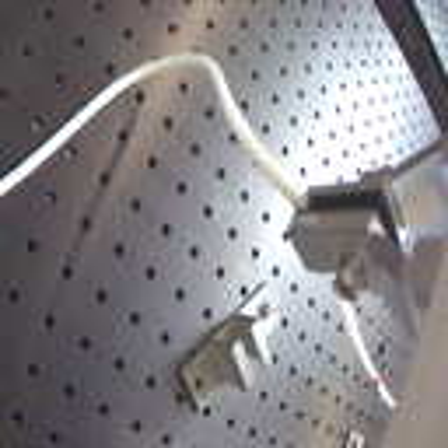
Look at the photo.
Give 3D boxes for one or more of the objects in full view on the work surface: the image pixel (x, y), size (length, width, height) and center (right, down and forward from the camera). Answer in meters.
silver metal bracket: [225, 358]; [0.093, 0.031, 0.029]; [0.015, 0.067, 0.262] m

